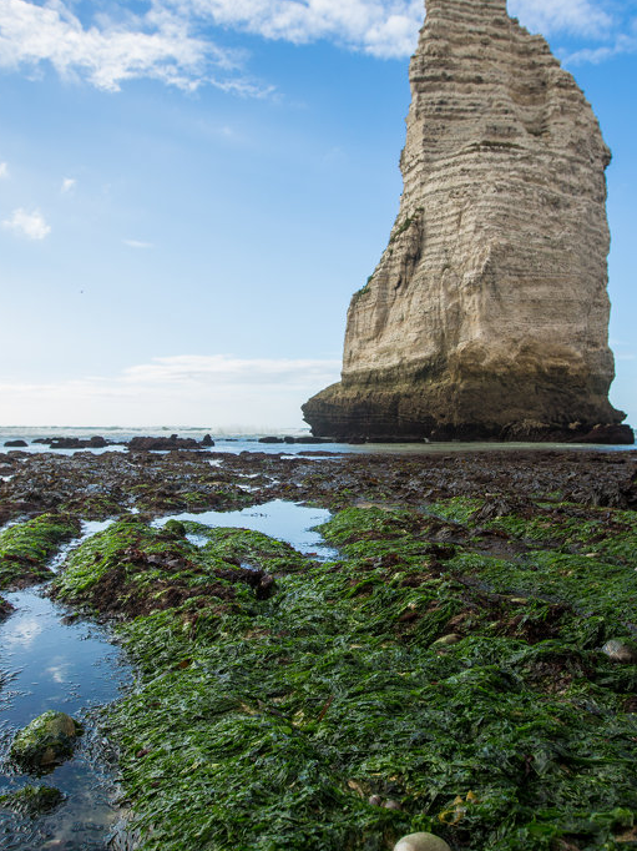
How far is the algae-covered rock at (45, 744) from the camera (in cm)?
287.5
